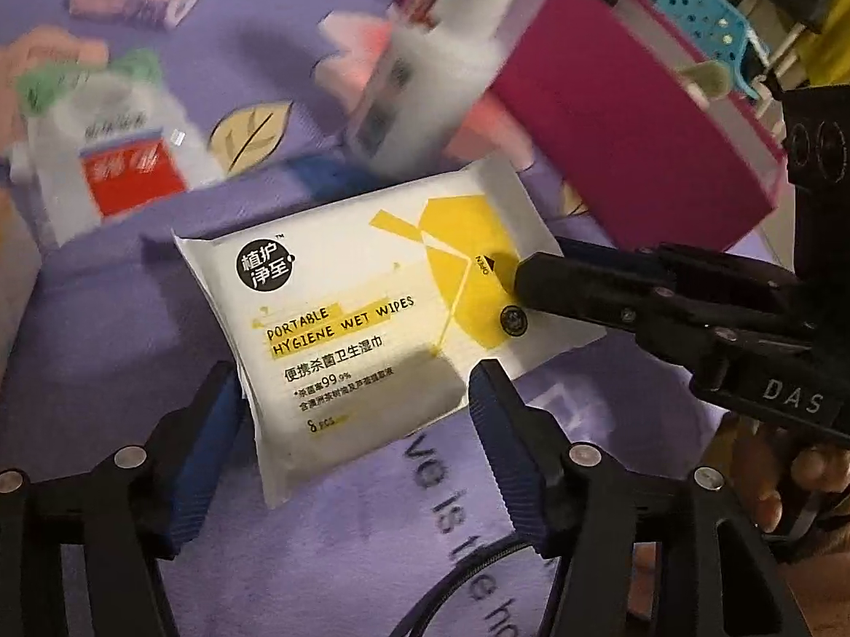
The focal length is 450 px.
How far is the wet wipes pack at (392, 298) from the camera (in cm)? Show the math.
True size ≈ 7.3 cm
Edges: (358, 197), (435, 420)
Apparent size = sqrt((435 - 358)^2 + (420 - 197)^2) = 236 px
Distance from the camera = focal length * true size / apparent size = 450 * 7.3 / 236 = 13.9 cm
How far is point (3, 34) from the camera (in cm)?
17.6
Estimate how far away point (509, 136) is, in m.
0.249
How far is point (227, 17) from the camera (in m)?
0.235
